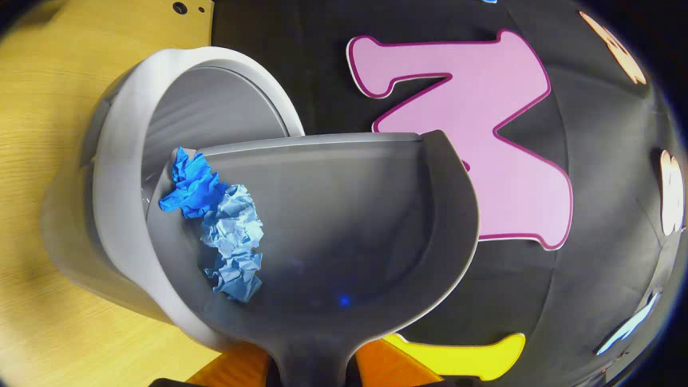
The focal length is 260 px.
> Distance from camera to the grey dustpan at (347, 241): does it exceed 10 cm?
Yep
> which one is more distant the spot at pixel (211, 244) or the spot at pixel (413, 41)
Between the spot at pixel (211, 244) and the spot at pixel (413, 41), the more distant from the lens is the spot at pixel (413, 41).
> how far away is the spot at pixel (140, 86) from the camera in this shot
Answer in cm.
Looking through the camera, the spot at pixel (140, 86) is about 6.0 cm away.
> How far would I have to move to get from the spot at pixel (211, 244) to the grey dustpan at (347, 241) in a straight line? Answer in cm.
The actual distance between the spot at pixel (211, 244) and the grey dustpan at (347, 241) is close to 9.1 cm.
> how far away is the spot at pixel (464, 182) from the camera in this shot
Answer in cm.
The spot at pixel (464, 182) has a depth from the camera of 15.4 cm.
